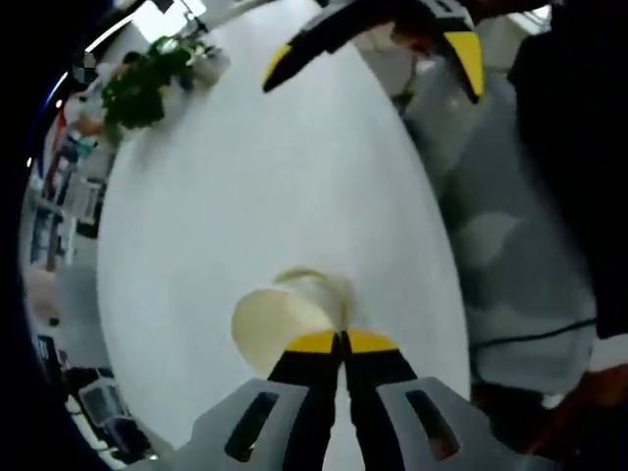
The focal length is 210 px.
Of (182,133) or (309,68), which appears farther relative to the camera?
(182,133)

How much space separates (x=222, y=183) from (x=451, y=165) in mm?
374

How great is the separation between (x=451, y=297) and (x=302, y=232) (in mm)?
219

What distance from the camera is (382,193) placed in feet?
0.90

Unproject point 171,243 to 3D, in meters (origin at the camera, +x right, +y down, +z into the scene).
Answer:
(-0.335, 0.005, 0.328)

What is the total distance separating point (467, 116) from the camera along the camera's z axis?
0.20m

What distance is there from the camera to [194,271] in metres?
0.30

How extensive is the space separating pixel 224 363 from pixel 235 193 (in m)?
0.29

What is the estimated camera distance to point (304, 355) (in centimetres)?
8.2

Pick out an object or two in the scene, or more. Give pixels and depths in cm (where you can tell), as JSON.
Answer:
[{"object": "cream paper cup", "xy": [273, 321], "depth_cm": 10.4}, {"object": "potted green plant", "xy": [137, 83]}, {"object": "white table", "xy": [245, 177], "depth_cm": 31.8}]

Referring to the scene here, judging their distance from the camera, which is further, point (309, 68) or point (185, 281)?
point (309, 68)

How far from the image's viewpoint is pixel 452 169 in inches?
9.59

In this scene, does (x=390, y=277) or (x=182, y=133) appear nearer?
(x=390, y=277)

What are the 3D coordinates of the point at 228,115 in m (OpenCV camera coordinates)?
(-0.246, -0.288, 0.367)

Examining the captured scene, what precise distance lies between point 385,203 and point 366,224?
3.8cm

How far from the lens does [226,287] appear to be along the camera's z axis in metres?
0.29

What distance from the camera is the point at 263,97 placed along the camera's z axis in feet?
1.17

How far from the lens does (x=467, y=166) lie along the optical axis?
0.22 m
